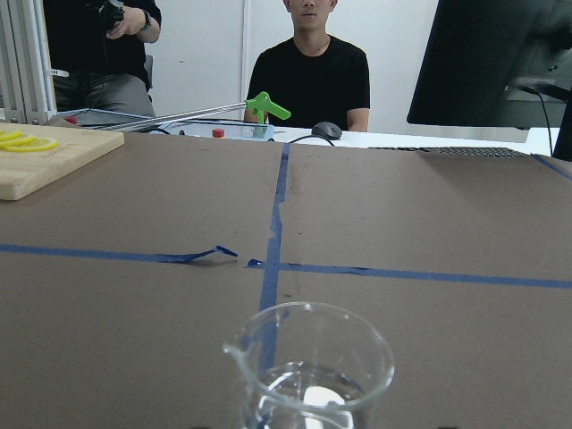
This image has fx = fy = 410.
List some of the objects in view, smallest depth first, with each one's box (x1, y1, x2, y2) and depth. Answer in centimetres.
clear glass beaker: [223, 302, 394, 429]; 21.1 cm
wooden cutting board: [0, 122, 124, 200]; 39.5 cm
yellow lemon slice: [0, 130, 22, 142]; 47.9 cm
yellow lemon slice: [0, 133, 36, 148]; 48.3 cm
yellow lemon slice: [3, 138, 58, 152]; 48.7 cm
black monitor: [408, 0, 572, 160]; 70.2 cm
black computer mouse: [311, 122, 342, 139]; 122.3 cm

